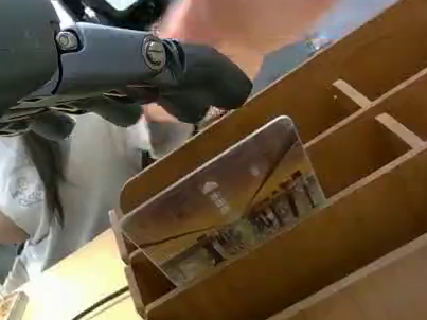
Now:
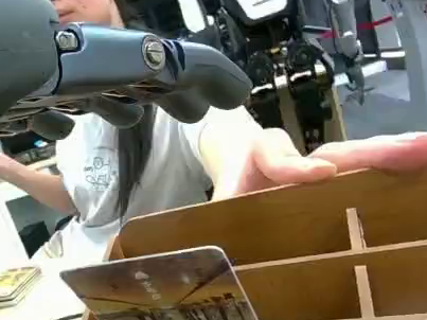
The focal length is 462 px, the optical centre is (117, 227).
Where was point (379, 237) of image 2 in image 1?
[378, 87]
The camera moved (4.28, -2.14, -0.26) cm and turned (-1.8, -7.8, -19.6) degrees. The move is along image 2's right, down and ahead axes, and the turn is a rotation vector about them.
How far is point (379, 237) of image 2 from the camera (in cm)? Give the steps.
Match in image 1: (378, 87)
Lens distortion: small
With the camera's turn undone = (378, 87) rotated by (1.8, 7.8, 19.6) degrees = (509, 174)
Disparity in x = 509 - 379 = 130 px
Pixels from centre = 509 - 117 = 392 px
Depth = (focal length × move right - pixels from centre × move ahead) / disparity = (462 × 4.28 - 392 × (-0.26)) / 130 = (1977.36 - (-101.92)) / 130 = 2079.28 / 130 = 16.0 cm
